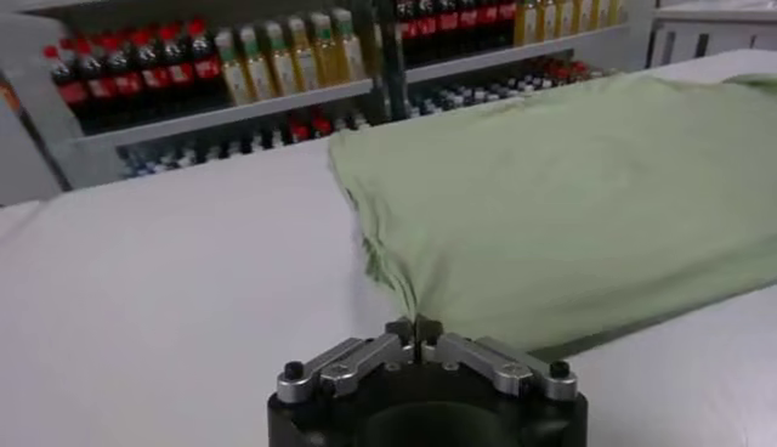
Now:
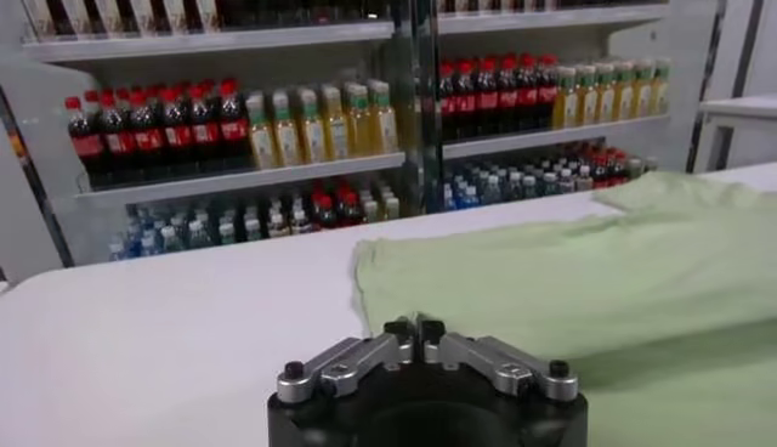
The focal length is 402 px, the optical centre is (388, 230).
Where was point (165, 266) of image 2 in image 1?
[160, 181]
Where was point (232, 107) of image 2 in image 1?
[202, 45]
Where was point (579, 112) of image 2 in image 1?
[539, 27]
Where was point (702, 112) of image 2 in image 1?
[655, 19]
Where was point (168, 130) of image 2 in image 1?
[145, 73]
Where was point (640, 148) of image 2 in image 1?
[601, 60]
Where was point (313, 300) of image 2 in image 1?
[272, 192]
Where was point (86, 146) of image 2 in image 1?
[71, 93]
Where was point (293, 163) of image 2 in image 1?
[267, 97]
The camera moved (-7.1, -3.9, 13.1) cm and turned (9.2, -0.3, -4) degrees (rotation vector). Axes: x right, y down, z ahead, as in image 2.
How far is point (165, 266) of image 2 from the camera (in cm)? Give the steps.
Same point in image 1: (160, 181)
Lens distortion: small
Corrected for the turn = (160, 181) rotated by (-9.2, 0.3, 4) degrees = (167, 230)
Shift in y = 230 - 266 = -36 px
Pixels from centre = 230 - 230 = 0 px
Depth = (focal length * move down - pixels from centre * move ahead) / shift = (402 * (-3.9) - 0 * 13.1) / (-36) = (-1567.8 - 0) / (-36) = -1567.8 / (-36) = 43.5 cm
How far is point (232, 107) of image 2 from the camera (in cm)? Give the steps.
Same point in image 1: (202, 45)
Lens distortion: small
Corrected for the turn = (202, 45) rotated by (-9.2, 0.3, 4) degrees = (226, 107)
Shift in x = 226 - 232 = -6 px, too small to triangulate
Estimated depth ≈ 108.3 cm
